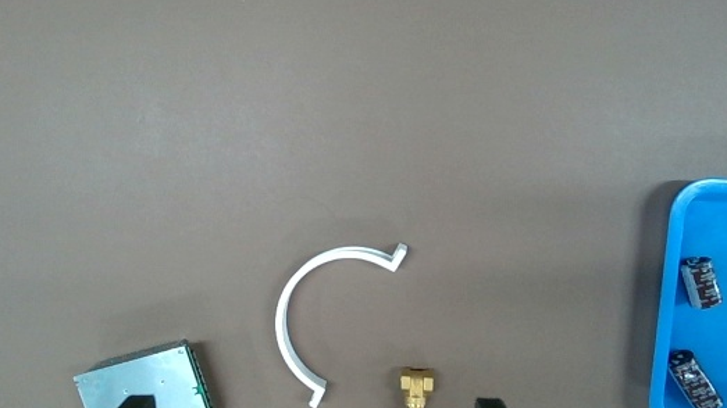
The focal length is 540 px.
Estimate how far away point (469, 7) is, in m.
0.543
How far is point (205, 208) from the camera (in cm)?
58.2
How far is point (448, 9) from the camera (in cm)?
54.4
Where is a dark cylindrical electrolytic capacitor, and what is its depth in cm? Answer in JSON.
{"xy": [698, 274], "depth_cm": 52.4}
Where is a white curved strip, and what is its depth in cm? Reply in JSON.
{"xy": [312, 380], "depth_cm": 57.4}
